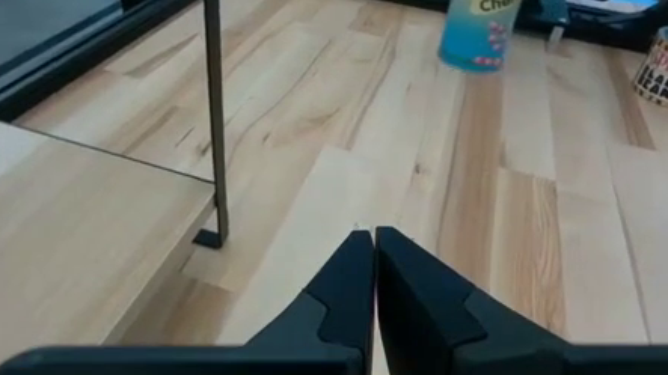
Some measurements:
The camera sees the point at (243, 15) at a depth of 54 cm.
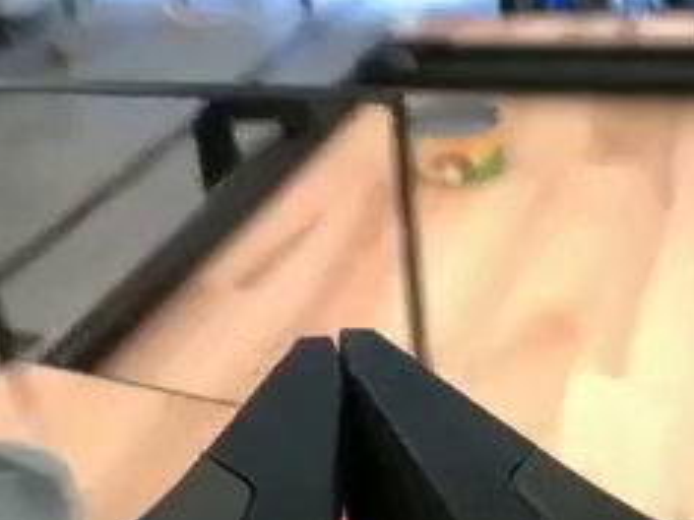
The camera sees the point at (143, 208) at a depth of 253 cm.
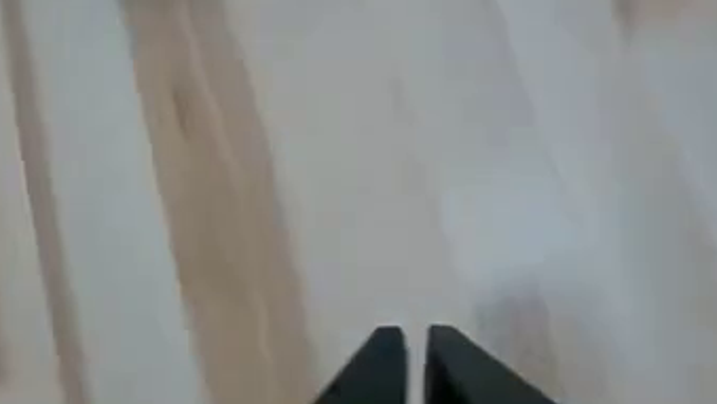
The camera sees the point at (699, 331) at a depth of 23 cm.
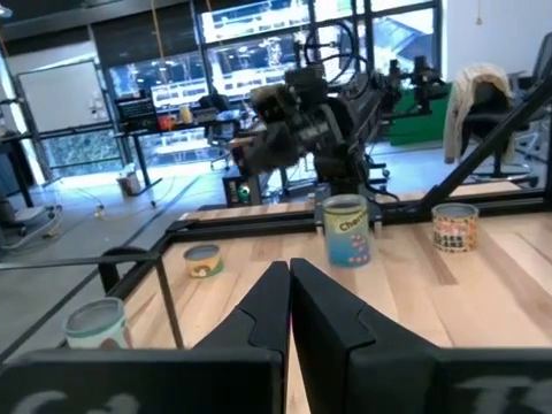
The camera sees the point at (472, 143) at a depth of 320 cm.
